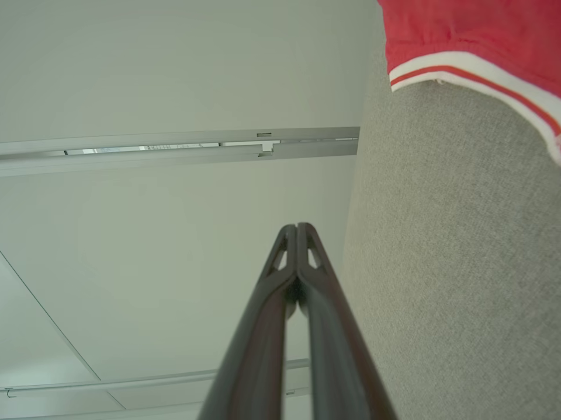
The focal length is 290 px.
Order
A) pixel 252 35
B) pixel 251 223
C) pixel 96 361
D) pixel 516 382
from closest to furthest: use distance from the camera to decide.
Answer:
pixel 516 382 → pixel 252 35 → pixel 251 223 → pixel 96 361

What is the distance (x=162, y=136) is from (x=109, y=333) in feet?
2.600

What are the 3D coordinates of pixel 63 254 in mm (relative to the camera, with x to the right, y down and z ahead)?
(-619, 126, 812)

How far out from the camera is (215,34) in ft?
1.764

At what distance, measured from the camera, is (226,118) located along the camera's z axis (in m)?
0.629

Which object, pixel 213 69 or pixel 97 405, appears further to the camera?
pixel 97 405

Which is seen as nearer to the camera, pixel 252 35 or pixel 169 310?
pixel 252 35

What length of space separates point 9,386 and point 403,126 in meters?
1.774

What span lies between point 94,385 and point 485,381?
58.92 inches

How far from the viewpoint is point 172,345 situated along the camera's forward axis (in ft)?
3.480

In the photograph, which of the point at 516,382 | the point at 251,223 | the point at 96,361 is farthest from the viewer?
the point at 96,361

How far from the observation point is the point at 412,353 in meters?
0.254

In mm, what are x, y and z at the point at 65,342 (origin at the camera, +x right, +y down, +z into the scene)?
(-779, 479, 1019)

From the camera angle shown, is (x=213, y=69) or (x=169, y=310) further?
(x=169, y=310)

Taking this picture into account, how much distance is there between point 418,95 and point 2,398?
75.74 inches

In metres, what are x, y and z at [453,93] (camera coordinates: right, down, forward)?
(0.115, -0.077, 0.184)

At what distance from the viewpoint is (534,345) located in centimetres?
13.8

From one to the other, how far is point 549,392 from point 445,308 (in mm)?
78

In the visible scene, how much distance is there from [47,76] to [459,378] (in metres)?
0.801

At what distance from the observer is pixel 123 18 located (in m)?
0.516

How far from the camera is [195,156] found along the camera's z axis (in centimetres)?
67.1

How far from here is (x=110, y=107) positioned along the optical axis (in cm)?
60.2

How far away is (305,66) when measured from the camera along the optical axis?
1.902 feet
